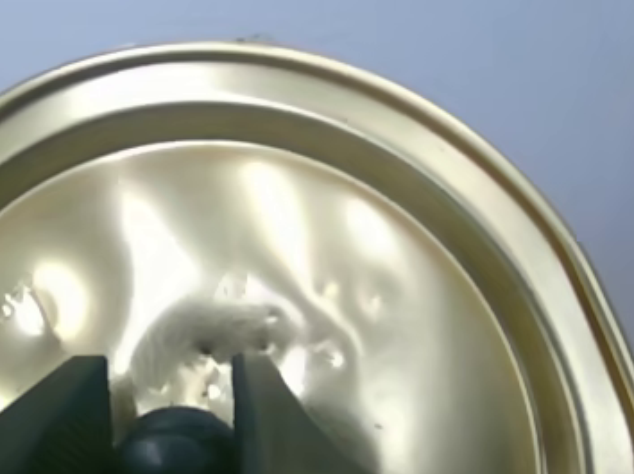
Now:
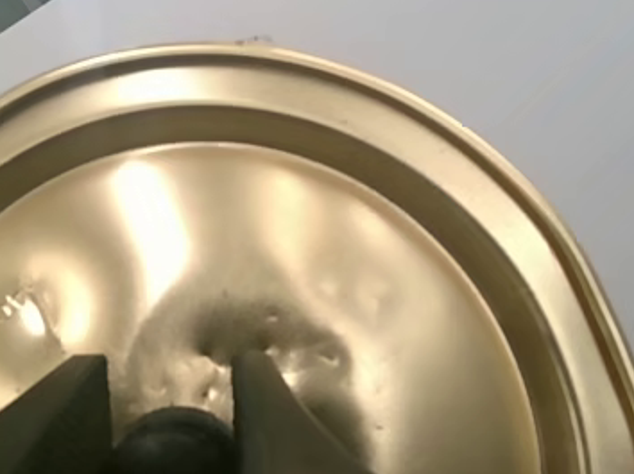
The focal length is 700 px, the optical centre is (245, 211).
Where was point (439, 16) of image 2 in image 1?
out of view
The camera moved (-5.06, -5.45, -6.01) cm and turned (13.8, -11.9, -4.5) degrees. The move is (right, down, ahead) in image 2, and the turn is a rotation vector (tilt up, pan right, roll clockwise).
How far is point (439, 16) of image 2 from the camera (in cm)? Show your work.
Same point in image 1: out of view, so can't triangulate
Depth by eye ~ 34.7 cm
